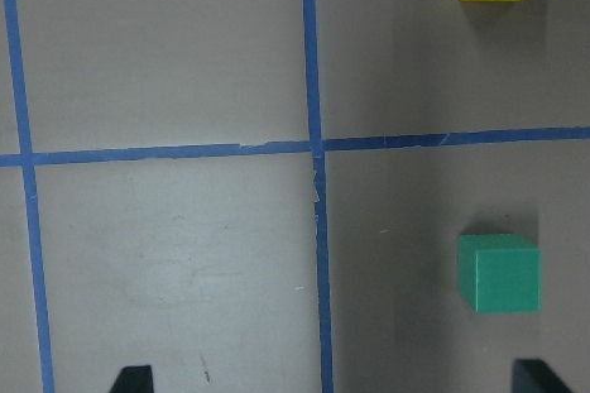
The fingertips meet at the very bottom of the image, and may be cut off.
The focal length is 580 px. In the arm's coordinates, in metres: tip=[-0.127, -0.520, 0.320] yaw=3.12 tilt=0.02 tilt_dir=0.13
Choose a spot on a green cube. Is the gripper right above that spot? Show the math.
Green cube: at (499, 264)
Where the gripper would land: (307, 191)
Gap right in the picture ≈ 0.144 m
Gap up in the picture ≈ -0.051 m
Picture right, in the arm's axes = (cos(yaw), sin(yaw)) = (cos(3.12), sin(3.12)) = (-1.000, 0.022)
Picture up, in the arm's axes = (-sin(yaw), cos(yaw)) = (-0.022, -1.000)
Move = gap right · picture right + gap up · picture up = 0.144 · (-1.000, 0.022) + (-0.051) · (-0.022, -1.000) = (-0.143, 0.054) m
Target = tip + move = (-0.127, -0.520) + (-0.143, 0.054) = (-0.270, -0.466) m
Distance to move = √((-0.143)² + 0.054²) = 0.153 m
Lined up (within 0.02 m)? 0.153 ≥ 0.02, so no
